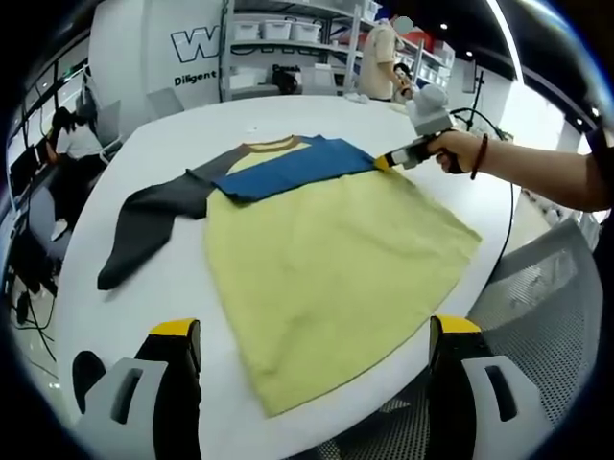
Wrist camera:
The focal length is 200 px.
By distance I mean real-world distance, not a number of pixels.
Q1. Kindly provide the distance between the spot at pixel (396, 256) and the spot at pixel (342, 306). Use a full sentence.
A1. The spot at pixel (396, 256) and the spot at pixel (342, 306) sit about 0.094 m from each other.

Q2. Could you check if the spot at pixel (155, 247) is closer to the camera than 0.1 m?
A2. No

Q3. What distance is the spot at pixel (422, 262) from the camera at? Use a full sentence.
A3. The estimated depth of the spot at pixel (422, 262) from the camera is 0.221 m.

